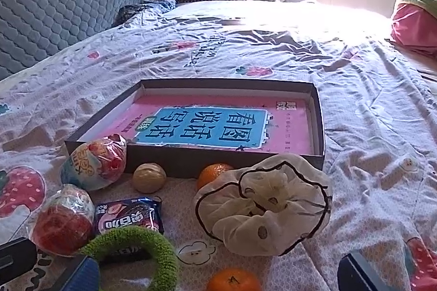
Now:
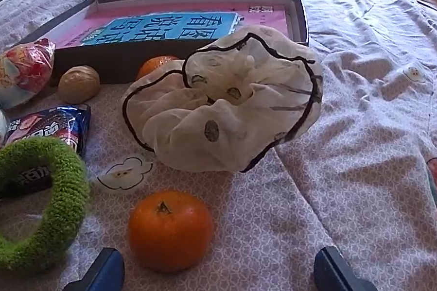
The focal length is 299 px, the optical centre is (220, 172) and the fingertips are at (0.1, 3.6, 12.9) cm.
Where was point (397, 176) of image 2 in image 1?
[382, 254]
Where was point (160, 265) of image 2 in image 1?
out of view
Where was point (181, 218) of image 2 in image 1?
[244, 286]
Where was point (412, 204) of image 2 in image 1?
[391, 273]
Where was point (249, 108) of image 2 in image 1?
[284, 213]
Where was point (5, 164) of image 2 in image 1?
[111, 244]
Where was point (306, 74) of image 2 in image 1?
[322, 195]
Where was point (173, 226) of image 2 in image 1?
out of view
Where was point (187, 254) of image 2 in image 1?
out of view
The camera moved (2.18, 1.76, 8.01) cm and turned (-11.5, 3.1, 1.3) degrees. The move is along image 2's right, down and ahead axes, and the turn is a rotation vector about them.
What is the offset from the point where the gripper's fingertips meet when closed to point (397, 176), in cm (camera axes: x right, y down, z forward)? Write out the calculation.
Match in image 1: (382, 254)
Lens distortion: too large to triangulate
Depth ≈ 14.2 cm
Right of the camera ≈ 9.6 cm
Down from the camera ≈ 0.2 cm
Offset = (right, down, depth) - fingertips = (9.6, 0.2, 14.2) - (0.1, 3.6, 12.9) = (9.5, -3.4, 1.3) cm
Is that point where the fingertips would close? no
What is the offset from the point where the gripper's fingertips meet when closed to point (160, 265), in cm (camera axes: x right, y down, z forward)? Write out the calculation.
Match in image 1: out of view, so can't triangulate
Depth ≈ 11.8 cm
Right of the camera ≈ -2.5 cm
Down from the camera ≈ 3.8 cm
Offset = (right, down, depth) - fingertips = (-2.5, 3.8, 11.8) - (0.1, 3.6, 12.9) = (-2.6, 0.2, -1.1) cm
Is that point where the fingertips would close? maybe
